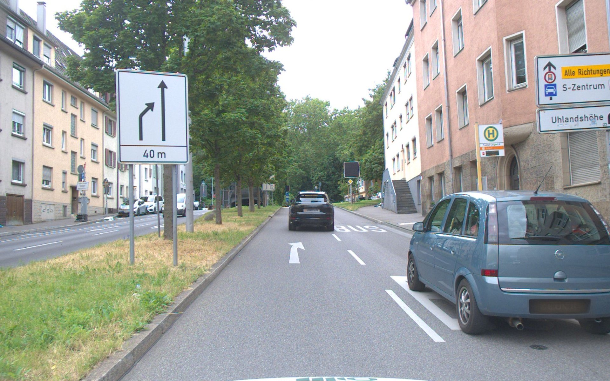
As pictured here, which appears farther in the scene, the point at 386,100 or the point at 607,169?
the point at 386,100

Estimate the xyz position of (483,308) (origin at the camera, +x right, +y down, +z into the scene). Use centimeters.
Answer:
(189, 125, 559)

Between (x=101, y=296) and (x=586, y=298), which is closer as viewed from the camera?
(x=586, y=298)

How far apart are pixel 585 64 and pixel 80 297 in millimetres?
10185

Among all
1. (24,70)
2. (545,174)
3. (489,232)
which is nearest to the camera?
(489,232)

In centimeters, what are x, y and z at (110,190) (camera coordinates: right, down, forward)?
(-1981, 32, 5092)

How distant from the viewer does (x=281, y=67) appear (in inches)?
485

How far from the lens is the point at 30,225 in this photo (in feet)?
114

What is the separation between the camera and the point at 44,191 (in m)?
36.7

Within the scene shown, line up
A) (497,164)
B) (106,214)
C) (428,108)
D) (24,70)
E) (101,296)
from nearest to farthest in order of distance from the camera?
(101,296), (497,164), (428,108), (24,70), (106,214)

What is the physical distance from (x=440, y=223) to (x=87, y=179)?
42.7 m

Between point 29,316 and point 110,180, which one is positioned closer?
point 29,316

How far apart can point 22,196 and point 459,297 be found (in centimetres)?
3435

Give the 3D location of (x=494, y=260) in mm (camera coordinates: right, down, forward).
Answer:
(1861, 700, 5164)

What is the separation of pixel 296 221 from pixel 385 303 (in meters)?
13.8

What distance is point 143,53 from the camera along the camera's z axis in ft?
39.6

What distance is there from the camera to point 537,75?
1049 centimetres

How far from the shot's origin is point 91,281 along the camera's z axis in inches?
302

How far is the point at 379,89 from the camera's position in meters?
57.2

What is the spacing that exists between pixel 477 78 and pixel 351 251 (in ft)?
25.9

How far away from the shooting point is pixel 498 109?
16029 millimetres

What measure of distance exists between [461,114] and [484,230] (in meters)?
17.0

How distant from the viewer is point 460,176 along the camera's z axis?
882 inches
